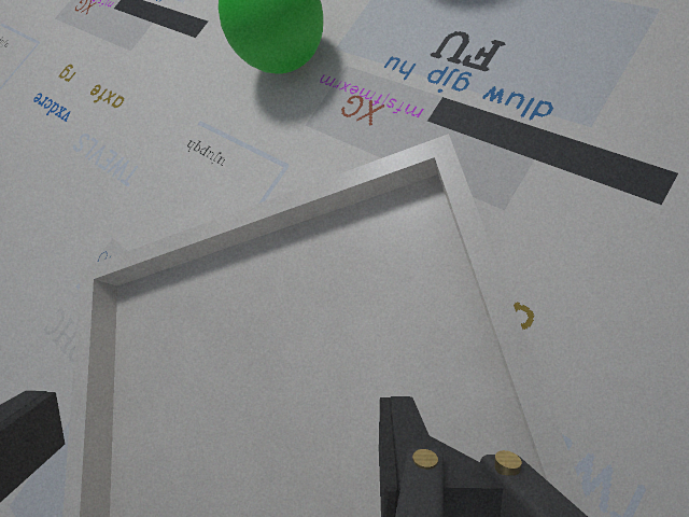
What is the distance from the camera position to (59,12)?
0.969 ft

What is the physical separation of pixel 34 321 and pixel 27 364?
0.021 meters

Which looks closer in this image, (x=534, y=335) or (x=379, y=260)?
(x=534, y=335)

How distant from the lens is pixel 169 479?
0.146 m

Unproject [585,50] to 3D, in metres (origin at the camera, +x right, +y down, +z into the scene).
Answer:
(0.096, -0.083, 0.149)

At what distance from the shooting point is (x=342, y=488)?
12.5 cm

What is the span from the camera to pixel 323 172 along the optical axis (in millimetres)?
171

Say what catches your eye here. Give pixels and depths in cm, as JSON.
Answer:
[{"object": "ball", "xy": [272, 31], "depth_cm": 16.3}]

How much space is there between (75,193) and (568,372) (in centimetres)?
25.1

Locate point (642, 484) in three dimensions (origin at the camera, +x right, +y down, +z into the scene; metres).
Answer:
(0.082, 0.062, 0.102)

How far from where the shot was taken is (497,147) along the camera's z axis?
0.486 feet

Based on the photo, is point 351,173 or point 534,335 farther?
point 351,173

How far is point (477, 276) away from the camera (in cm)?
12.0

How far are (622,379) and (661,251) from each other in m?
0.043

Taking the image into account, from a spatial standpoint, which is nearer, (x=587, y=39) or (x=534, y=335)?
(x=534, y=335)

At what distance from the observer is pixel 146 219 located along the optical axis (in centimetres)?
19.8

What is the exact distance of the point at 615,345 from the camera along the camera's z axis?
0.114m

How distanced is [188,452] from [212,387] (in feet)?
0.078
